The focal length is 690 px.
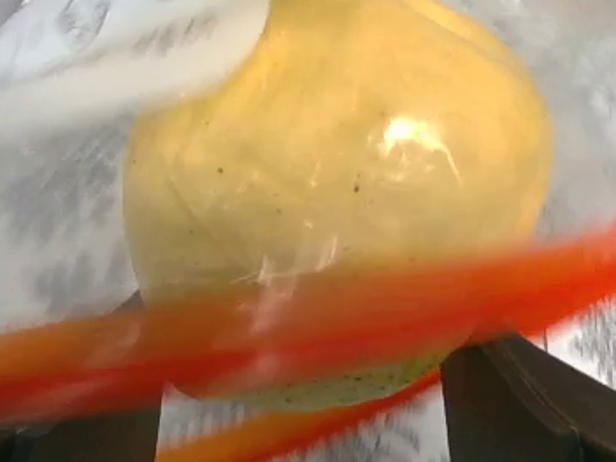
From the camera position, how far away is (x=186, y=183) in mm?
104

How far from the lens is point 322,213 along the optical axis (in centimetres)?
10.4

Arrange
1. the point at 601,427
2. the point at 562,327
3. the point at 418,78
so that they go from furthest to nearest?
the point at 562,327 → the point at 418,78 → the point at 601,427

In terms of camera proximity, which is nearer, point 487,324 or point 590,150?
point 487,324

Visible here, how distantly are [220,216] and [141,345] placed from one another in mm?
26

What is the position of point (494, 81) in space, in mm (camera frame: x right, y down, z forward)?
(30, -24, 111)

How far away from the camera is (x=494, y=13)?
191mm

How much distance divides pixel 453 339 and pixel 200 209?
51mm

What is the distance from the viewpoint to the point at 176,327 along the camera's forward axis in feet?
0.38

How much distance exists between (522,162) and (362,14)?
0.116ft

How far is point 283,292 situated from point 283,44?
0.04 m

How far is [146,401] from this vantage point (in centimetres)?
11.5

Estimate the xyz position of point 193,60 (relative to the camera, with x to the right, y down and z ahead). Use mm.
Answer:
(-18, -27, 108)

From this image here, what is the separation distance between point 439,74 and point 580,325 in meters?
0.11

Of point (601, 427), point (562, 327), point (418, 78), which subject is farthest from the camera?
point (562, 327)

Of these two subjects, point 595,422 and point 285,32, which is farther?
point 285,32

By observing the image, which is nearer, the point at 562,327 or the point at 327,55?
the point at 327,55

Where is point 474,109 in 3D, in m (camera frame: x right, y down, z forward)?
(0.026, -0.019, 0.107)

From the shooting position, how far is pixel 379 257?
10.7 cm

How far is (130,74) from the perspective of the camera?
110 mm

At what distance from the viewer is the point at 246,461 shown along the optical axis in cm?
19.6

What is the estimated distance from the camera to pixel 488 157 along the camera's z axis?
10.7 cm

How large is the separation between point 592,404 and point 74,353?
2.84 inches
